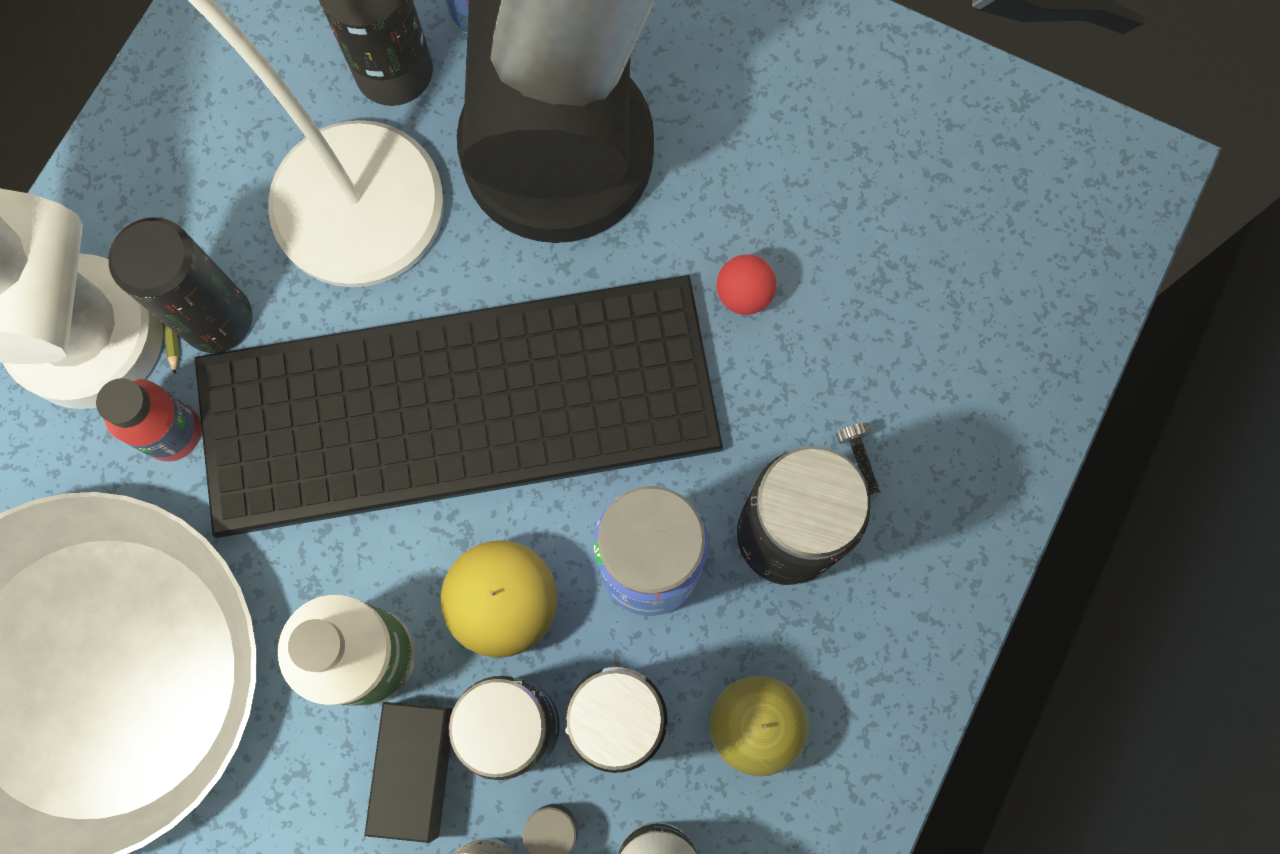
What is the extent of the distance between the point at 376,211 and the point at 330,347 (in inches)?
4.17

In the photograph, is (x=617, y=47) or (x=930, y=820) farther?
(x=930, y=820)

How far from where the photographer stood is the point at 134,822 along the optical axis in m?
0.835

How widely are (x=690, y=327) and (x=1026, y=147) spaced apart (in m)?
0.292

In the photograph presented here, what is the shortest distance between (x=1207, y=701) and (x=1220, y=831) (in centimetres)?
9.8

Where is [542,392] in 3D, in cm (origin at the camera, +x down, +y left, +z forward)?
(-2.4, 6.8, 90.1)

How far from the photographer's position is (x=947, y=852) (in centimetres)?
102.1

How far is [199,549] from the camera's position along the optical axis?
2.819ft

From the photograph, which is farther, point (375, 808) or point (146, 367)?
point (146, 367)

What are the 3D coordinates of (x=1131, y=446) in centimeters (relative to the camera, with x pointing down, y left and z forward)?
(1.6, -40.9, 106.8)

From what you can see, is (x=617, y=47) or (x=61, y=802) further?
(x=61, y=802)

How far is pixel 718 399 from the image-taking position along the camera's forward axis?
917mm

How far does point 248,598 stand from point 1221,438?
0.671 m

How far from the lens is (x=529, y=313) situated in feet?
2.996

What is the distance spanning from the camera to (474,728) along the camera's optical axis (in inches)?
29.89

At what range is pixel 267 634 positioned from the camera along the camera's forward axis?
2.890 ft

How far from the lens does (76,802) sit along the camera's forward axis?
2.798ft

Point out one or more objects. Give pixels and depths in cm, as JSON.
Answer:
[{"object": "bolt", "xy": [860, 453], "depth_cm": 89.2}, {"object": "ball", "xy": [746, 284], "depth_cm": 89.2}]
